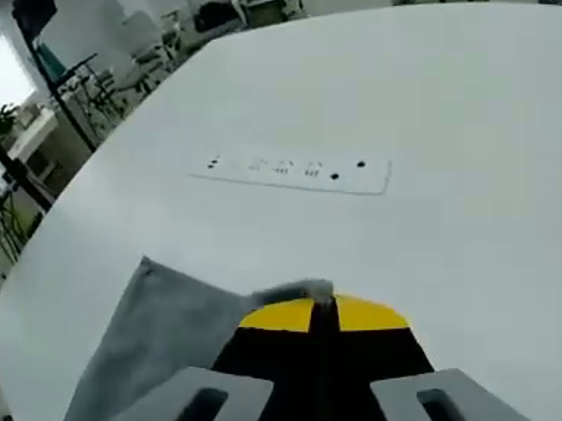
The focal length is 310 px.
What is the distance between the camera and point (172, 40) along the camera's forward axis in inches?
122.68

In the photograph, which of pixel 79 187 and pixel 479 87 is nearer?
pixel 479 87

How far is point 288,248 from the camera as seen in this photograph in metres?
0.330

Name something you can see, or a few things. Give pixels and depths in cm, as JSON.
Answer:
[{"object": "white power strip", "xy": [292, 170], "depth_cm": 40.0}, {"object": "table", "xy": [446, 154], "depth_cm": 31.9}, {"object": "towel", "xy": [146, 352], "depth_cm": 30.5}]

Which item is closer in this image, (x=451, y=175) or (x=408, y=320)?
(x=408, y=320)

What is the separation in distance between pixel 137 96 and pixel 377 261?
3.692 m

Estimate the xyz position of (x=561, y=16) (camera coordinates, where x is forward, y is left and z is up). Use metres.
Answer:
(0.377, -0.635, 0.416)

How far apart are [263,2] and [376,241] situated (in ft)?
8.864

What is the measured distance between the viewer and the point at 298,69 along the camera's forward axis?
22.88 inches

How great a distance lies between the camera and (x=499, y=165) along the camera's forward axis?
27.9 centimetres

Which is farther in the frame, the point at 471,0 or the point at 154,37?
the point at 154,37

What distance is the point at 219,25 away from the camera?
220.1cm

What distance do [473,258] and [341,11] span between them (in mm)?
2561

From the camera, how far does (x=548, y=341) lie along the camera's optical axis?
0.165 meters

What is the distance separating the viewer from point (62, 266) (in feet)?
1.541

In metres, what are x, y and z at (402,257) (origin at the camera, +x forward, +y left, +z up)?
(0.273, -0.112, -0.047)

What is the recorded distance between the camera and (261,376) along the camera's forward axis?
0.254 feet

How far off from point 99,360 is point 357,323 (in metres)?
0.380
